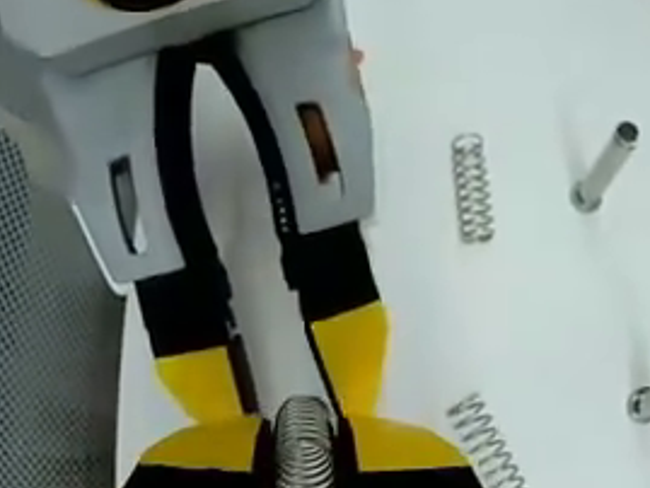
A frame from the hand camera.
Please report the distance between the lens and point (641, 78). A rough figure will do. roughly 0.25 m
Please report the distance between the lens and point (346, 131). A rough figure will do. roughly 0.13 m
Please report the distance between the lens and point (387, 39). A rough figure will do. roughly 0.28 m
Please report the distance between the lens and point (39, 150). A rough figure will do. roughly 0.24 m
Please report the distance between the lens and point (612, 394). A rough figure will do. roughly 0.19 m
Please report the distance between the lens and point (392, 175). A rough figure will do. roughly 0.25 m
